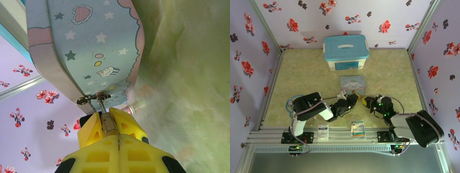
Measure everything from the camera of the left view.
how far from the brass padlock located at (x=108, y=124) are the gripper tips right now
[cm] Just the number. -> 1.7
